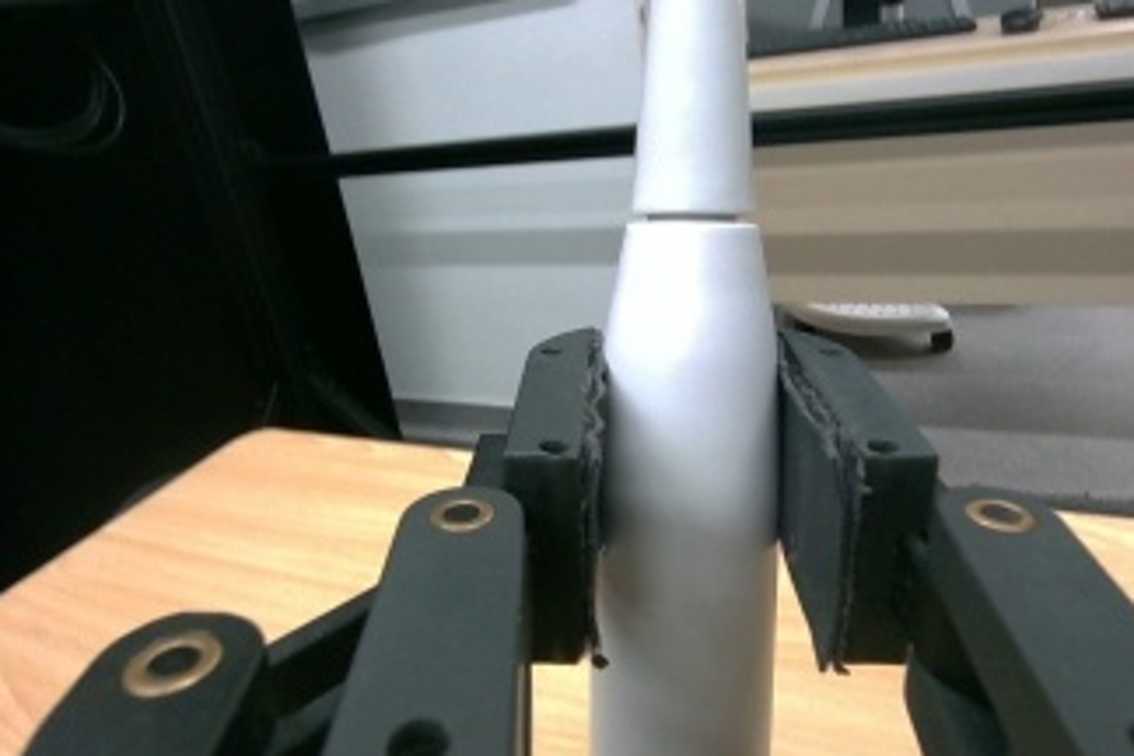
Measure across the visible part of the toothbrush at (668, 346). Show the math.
Physical size ≈ 2.2 cm
Endpoints: (607, 344), (775, 350)
Size in the image = √((775 − 607)² + (350 − 344)²) = 168 px
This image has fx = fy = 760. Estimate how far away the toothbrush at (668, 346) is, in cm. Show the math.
Distance = focal length × physical size ÷ size in the image = 760 × 2.2 ÷ 168 = 10.0 cm
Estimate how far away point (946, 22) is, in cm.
126.9
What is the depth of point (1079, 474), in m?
1.208
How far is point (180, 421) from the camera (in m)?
1.408
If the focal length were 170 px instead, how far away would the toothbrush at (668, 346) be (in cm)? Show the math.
Distance = focal length × physical size ÷ size in the image = 170 × 2.2 ÷ 168 = 2.2 cm
